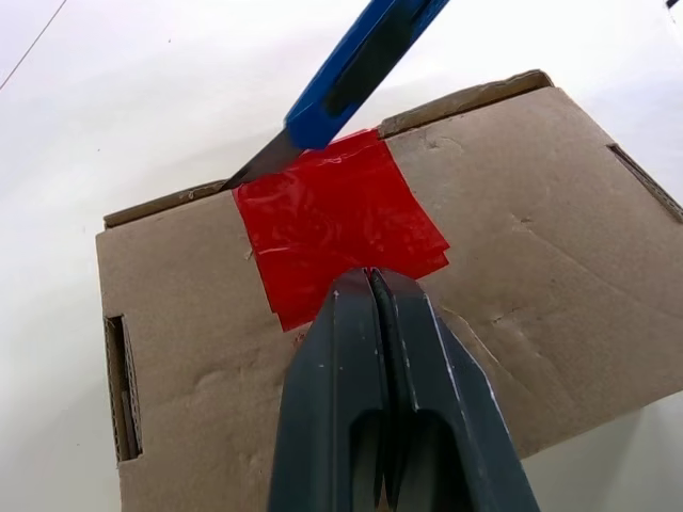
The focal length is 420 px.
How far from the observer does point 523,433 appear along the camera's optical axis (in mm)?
87

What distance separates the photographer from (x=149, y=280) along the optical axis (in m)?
0.111

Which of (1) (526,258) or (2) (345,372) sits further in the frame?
(1) (526,258)

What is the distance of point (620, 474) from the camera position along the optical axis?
127mm

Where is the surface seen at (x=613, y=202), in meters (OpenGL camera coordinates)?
(0.077, 0.015, -0.116)

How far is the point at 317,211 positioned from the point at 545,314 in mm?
64

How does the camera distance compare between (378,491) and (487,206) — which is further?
(487,206)

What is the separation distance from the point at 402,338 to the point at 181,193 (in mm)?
87

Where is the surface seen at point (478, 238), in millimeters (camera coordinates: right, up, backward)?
(37, 5, -110)

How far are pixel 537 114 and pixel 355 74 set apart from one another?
0.197 ft

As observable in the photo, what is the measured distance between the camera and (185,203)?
4.85 inches

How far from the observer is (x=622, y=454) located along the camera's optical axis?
13.0 cm

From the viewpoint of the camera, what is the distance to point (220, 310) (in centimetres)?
10.5

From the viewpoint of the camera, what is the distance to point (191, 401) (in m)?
0.093

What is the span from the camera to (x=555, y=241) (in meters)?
0.107

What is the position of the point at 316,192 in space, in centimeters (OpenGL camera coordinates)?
(-0.6, 1.8, -12.2)

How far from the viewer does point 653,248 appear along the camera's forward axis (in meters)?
0.107

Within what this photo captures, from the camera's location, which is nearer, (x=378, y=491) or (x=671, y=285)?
(x=378, y=491)

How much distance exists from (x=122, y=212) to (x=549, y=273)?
0.119 metres
